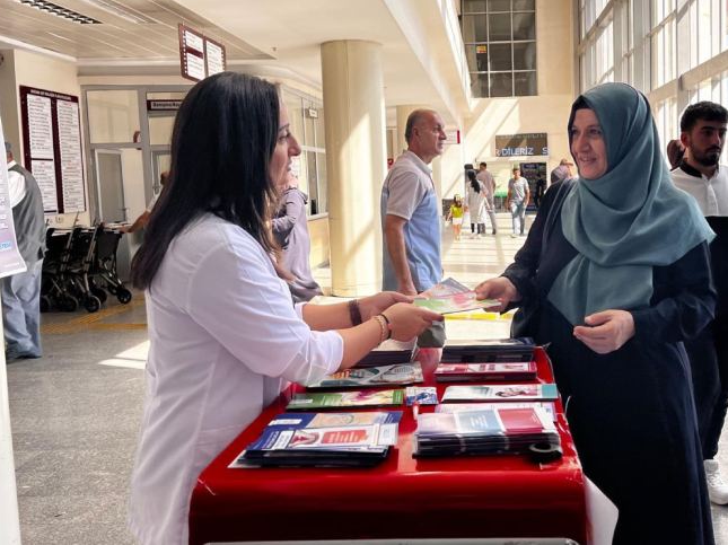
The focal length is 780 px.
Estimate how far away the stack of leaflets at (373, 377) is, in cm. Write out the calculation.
Edges: (308, 386), (423, 373)
Real span ≈ 29.5 cm
Span in pixels = sqrt((423 - 308)^2 + (386 - 373)^2) = 116 px
Distance from the camera = focal length * real span / span in pixels = 780 * 29.5 / 116 = 198.4 cm
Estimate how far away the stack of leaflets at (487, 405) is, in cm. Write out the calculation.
Edges: (435, 411), (555, 411)
Real span ≈ 25.8 cm
Span in pixels = 555 - 435 = 120 px
Distance from the camera = focal length * real span / span in pixels = 780 * 25.8 / 120 = 167.7 cm
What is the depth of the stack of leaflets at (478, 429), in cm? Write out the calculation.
Edges: (413, 435), (557, 429)
Real span ≈ 26.2 cm
Span in pixels = sqrt((557 - 413)^2 + (435 - 429)^2) = 144 px
Distance from the camera = focal length * real span / span in pixels = 780 * 26.2 / 144 = 141.9 cm
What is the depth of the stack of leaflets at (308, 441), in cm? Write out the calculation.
Edges: (247, 447), (396, 444)
Real span ≈ 27.3 cm
Span in pixels = sqrt((396 - 247)^2 + (447 - 444)^2) = 149 px
Distance from the camera = focal length * real span / span in pixels = 780 * 27.3 / 149 = 142.9 cm
